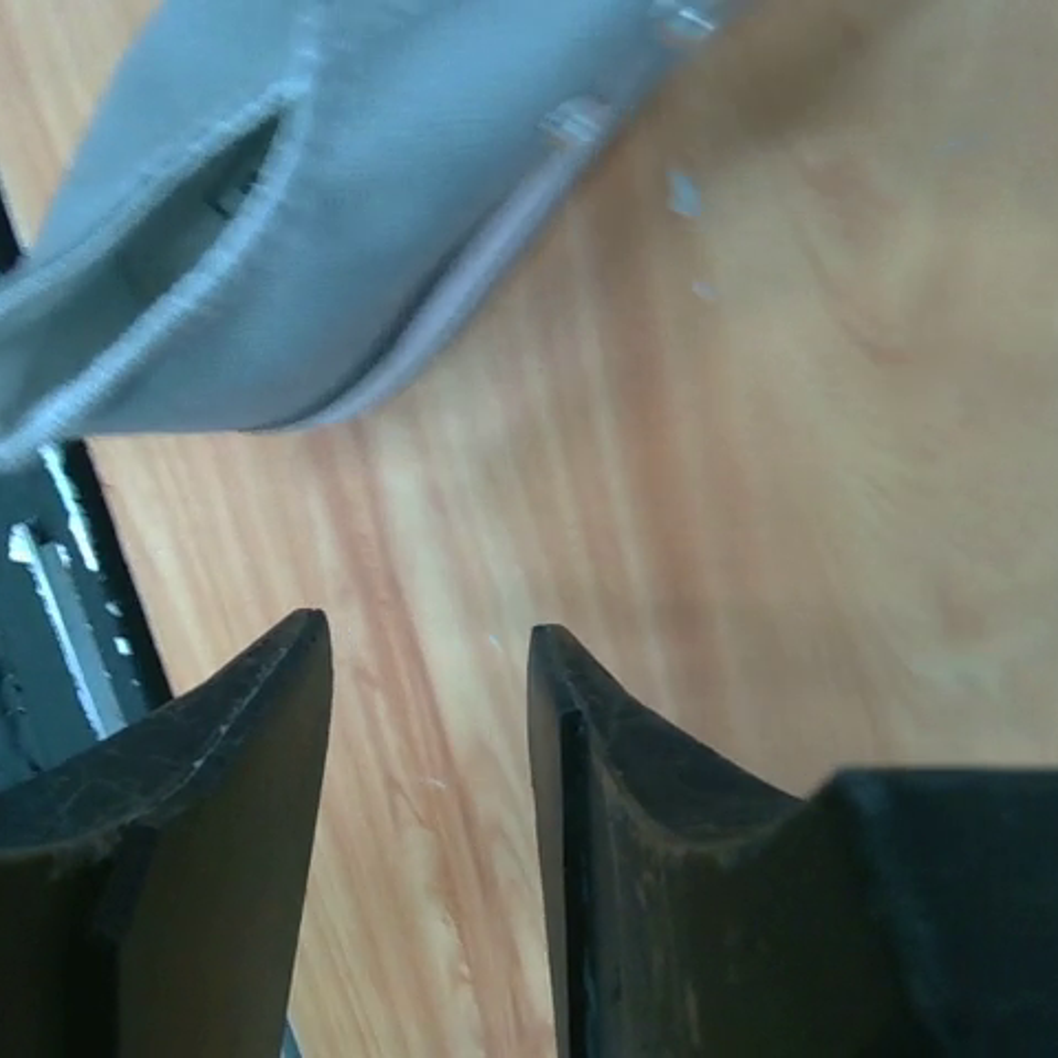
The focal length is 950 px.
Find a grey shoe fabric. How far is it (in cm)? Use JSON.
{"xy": [338, 148], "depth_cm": 11.3}
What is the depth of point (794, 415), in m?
0.158
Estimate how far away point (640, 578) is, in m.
0.177
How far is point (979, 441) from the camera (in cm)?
14.9
